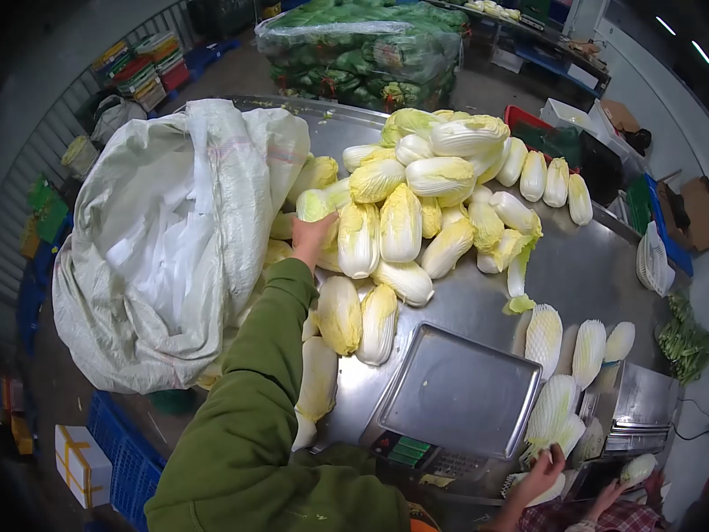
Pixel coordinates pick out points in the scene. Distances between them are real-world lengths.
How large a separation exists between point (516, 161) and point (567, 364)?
2.155 ft

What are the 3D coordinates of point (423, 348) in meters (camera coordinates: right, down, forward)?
(0.143, 0.173, 0.540)

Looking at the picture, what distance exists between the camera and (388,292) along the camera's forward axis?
0.63 m

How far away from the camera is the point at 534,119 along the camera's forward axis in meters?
1.31

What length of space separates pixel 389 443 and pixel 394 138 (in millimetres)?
799

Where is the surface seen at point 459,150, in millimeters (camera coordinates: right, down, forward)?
(245, -270, 565)

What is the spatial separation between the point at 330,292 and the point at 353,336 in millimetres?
116

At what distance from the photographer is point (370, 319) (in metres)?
0.59

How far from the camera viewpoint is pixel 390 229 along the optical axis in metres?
0.60

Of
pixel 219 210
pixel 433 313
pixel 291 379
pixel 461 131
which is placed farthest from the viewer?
pixel 433 313

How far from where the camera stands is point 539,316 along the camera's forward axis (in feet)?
1.94

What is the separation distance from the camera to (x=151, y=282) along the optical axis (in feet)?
1.68

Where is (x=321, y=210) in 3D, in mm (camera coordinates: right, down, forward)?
(-74, -124, 599)

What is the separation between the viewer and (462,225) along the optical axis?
611mm

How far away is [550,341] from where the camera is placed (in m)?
0.54

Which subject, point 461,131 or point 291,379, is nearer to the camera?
point 291,379

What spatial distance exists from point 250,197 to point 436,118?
1.682 feet

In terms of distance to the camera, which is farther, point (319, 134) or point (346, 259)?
point (319, 134)

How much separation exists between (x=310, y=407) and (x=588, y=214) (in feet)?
3.43

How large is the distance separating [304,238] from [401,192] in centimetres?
25.2

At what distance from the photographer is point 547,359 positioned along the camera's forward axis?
20.76 inches

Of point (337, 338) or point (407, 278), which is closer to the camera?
point (337, 338)

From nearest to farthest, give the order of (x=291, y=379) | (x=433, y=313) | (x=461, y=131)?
1. (x=291, y=379)
2. (x=461, y=131)
3. (x=433, y=313)
